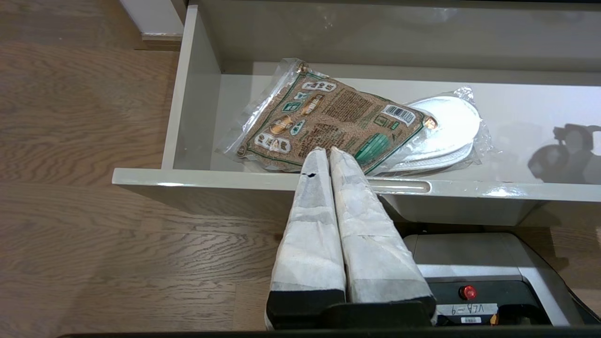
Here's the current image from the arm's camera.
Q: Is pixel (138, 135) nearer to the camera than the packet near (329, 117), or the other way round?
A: The packet near (329, 117).
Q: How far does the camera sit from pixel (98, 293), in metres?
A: 0.899 m.
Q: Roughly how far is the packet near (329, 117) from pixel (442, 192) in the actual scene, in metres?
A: 0.241 m.
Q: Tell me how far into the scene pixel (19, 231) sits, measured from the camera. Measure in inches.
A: 37.5 in.
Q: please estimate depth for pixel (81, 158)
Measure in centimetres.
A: 101.1 cm.
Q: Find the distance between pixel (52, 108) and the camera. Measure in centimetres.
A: 106.7 cm.
